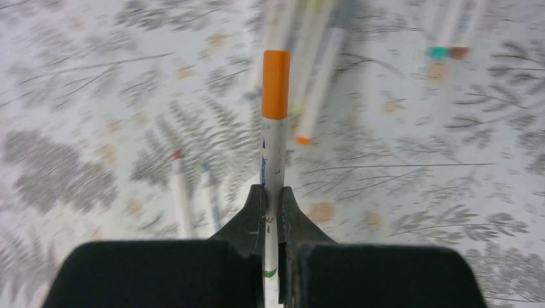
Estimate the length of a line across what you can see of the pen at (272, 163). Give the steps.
Physical size ≈ 1.1 cm
Edges: (261, 163), (284, 164)
Size in pixels = √((284 − 261)² + (164 − 163)²) = 23 px
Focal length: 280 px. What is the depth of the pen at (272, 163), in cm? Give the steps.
Distance = focal length × physical size / size in pixels = 280 × 1.1 / 23 = 13.4 cm
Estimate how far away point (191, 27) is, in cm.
23.2
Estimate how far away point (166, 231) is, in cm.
27.5
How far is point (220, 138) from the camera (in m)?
0.25
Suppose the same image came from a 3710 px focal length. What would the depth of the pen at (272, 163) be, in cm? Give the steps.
Distance = focal length × physical size / size in pixels = 3710 × 1.1 / 23 = 177.4 cm
